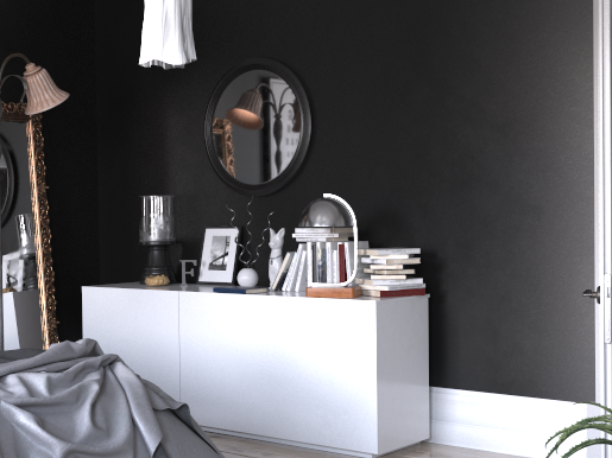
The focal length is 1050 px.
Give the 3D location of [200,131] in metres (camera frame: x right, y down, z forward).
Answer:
(-0.74, -0.69, 7.37)

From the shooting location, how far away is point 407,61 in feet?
20.9

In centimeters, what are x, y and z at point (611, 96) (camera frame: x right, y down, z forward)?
(129, -56, 464)

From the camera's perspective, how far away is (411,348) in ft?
19.9

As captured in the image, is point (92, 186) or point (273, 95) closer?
point (273, 95)

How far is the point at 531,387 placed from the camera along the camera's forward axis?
5.95 meters

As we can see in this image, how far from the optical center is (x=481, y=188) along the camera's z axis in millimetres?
6100

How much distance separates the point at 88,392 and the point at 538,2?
3.25 meters

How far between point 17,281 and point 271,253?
192 centimetres

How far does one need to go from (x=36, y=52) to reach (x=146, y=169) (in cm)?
116

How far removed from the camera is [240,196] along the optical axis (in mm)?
7167

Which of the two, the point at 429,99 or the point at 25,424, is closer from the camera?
the point at 25,424

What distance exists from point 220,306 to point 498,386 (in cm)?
169

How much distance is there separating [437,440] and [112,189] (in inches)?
126

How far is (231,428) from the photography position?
21.0 feet

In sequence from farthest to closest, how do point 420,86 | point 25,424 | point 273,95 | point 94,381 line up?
1. point 273,95
2. point 420,86
3. point 94,381
4. point 25,424

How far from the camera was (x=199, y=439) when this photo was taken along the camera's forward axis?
477cm

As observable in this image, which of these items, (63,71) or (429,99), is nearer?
(429,99)

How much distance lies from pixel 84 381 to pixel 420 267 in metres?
2.55

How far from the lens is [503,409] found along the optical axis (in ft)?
19.8

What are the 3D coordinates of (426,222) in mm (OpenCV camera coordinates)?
(701, -38, 6316)

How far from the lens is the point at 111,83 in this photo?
25.9 ft

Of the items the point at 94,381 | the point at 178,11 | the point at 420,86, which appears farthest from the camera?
the point at 420,86
